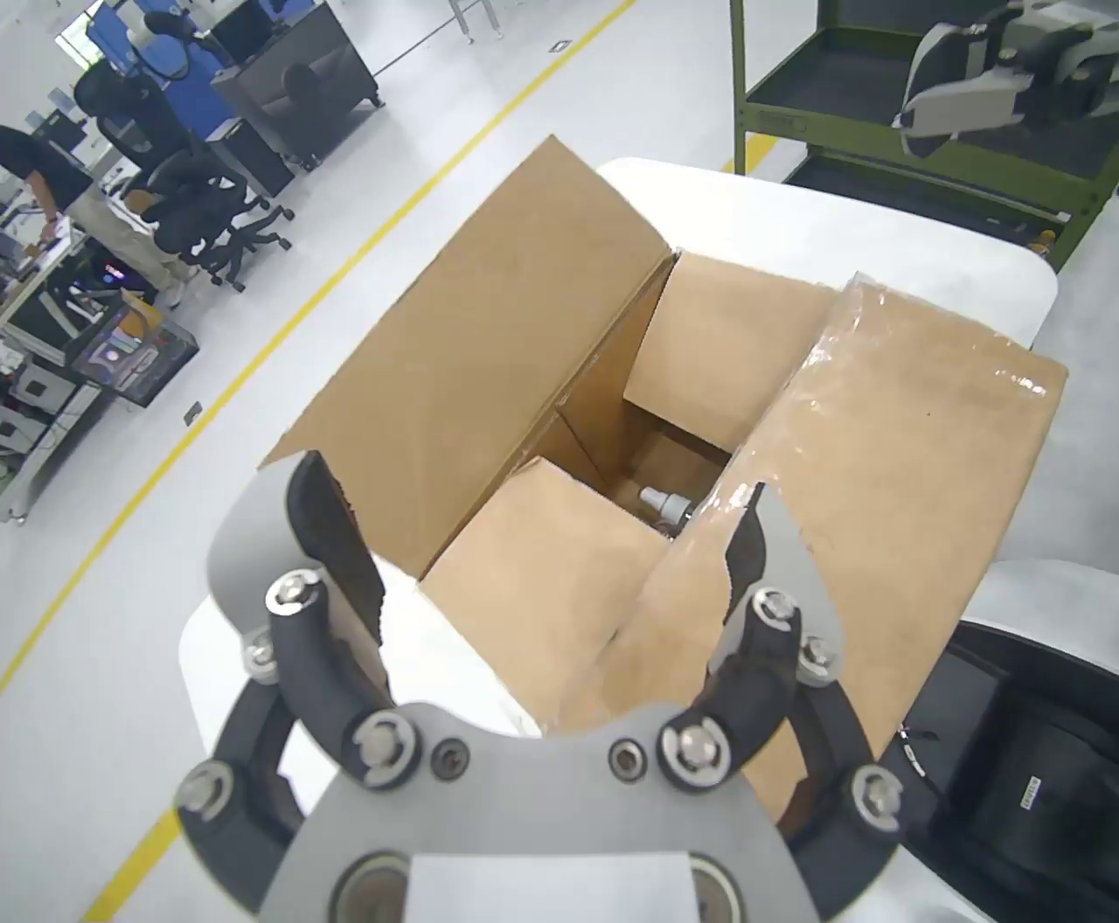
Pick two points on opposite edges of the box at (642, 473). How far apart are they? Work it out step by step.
Actual span ≈ 36.0 cm
Edge pixels: (356, 349), (961, 612)
Span in the image = √((961 - 356)² + (612 - 349)²) = 660 px
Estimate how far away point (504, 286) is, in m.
0.294
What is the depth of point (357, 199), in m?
2.373
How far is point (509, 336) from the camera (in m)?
0.296
